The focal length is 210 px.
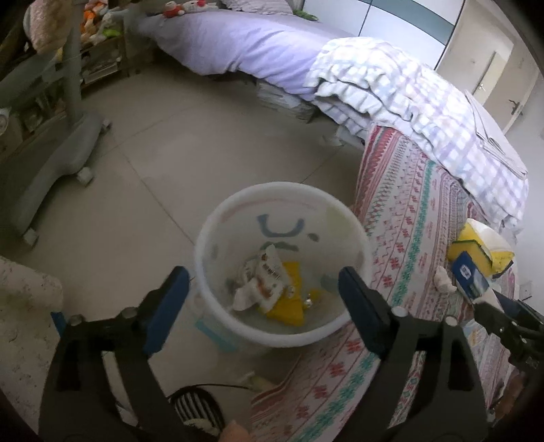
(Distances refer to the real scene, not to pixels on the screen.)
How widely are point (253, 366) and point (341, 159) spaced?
758 millimetres

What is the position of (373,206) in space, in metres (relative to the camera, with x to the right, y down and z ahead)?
(0.150, -0.011, 0.259)

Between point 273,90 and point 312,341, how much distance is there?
0.884m

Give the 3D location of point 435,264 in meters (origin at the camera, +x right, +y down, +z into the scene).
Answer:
(0.251, 0.073, 0.222)

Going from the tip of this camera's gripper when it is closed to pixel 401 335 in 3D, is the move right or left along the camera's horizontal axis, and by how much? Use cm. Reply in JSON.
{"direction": "right", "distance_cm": 4.8}

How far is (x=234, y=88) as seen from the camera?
3.018 feet

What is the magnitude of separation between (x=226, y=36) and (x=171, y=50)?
0.403 m

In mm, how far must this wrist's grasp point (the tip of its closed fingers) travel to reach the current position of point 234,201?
127

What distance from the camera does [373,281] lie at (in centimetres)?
19.5

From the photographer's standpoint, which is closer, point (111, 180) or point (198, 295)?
point (198, 295)

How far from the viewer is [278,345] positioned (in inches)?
5.98

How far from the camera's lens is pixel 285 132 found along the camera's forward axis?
79.2cm

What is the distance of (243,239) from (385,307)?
9.83 inches

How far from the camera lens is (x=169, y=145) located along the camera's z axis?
65.8 centimetres

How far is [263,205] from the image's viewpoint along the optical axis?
0.274 metres

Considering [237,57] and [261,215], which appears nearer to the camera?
[261,215]

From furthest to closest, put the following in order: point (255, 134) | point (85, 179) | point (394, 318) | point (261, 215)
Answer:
1. point (255, 134)
2. point (85, 179)
3. point (261, 215)
4. point (394, 318)

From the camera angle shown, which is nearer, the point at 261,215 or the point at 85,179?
the point at 261,215

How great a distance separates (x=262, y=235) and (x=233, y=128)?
1.864ft

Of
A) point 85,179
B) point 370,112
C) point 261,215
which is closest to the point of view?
point 261,215

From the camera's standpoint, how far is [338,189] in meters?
0.684

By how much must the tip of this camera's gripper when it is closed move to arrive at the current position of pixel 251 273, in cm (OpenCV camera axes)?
(-2.0, 6.1, 20.2)

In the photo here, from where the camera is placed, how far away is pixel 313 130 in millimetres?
837

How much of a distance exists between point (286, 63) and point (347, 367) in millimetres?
688

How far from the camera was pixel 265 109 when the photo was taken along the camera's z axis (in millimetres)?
859

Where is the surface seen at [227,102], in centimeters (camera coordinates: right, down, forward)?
(-16.4, -50.2, 84.2)

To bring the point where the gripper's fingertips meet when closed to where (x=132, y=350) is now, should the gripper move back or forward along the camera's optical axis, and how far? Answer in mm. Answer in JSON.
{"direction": "back", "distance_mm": 83}
